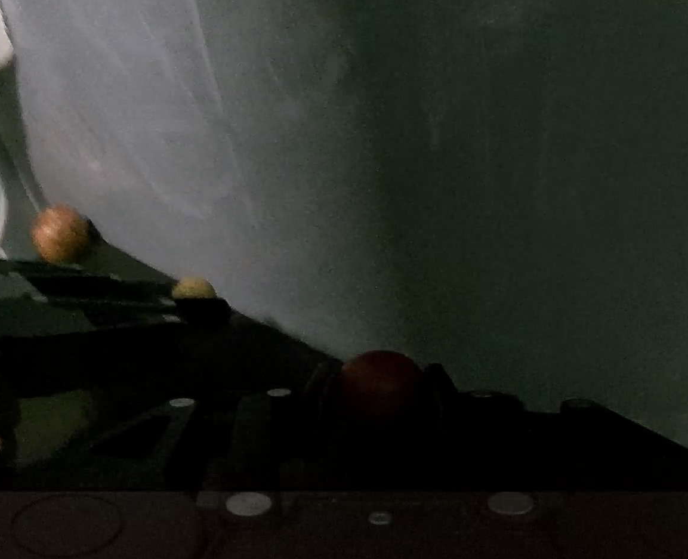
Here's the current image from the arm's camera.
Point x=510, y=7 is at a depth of 10.2cm.
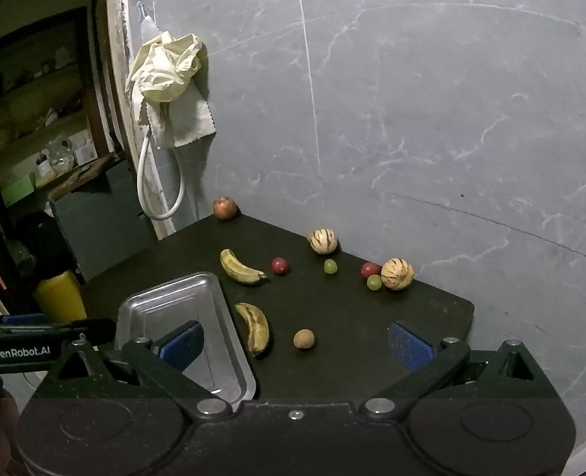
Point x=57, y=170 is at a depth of 147.8cm.
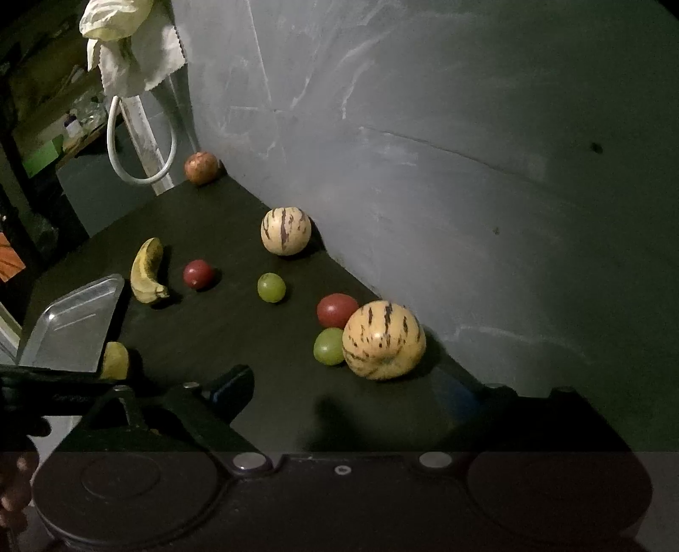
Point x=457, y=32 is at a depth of 9.0cm.
